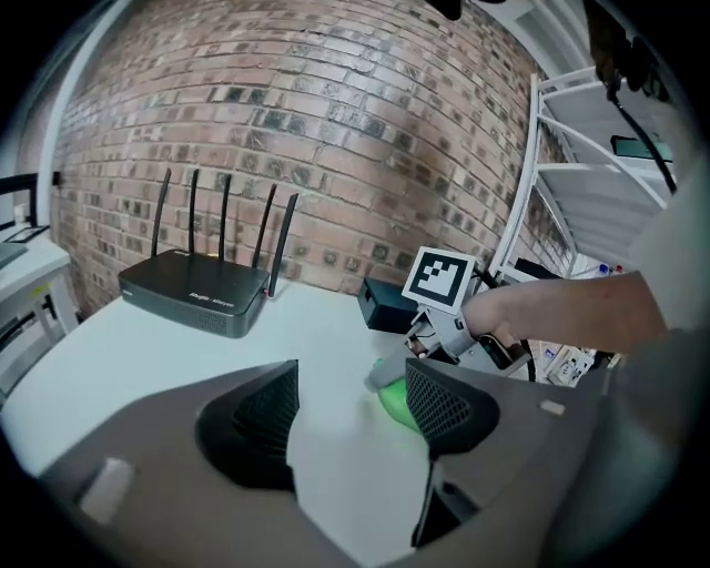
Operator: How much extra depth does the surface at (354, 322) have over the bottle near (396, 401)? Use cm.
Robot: 18.5
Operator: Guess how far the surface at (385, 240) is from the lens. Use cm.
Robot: 44.3
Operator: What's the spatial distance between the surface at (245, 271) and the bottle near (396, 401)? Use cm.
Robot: 34.8
